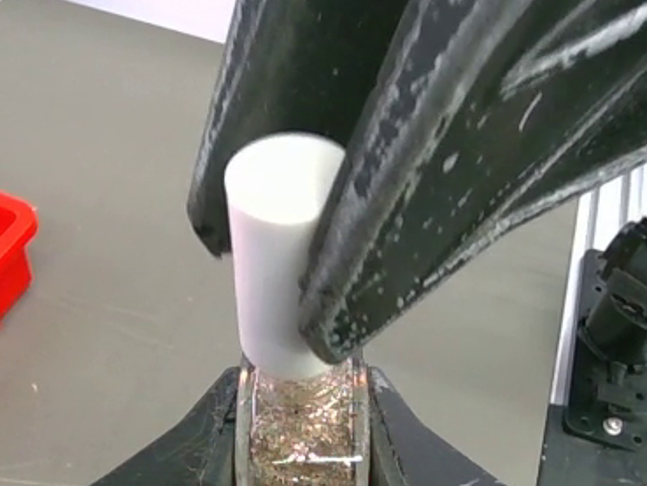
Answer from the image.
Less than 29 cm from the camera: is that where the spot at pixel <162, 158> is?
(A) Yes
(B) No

B

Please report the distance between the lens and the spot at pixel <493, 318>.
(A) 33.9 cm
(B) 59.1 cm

B

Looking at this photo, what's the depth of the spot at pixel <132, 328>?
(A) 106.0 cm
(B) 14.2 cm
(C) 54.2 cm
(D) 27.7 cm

C

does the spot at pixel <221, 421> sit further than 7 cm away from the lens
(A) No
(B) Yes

B

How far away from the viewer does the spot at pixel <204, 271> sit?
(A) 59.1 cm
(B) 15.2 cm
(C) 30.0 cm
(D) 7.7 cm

A

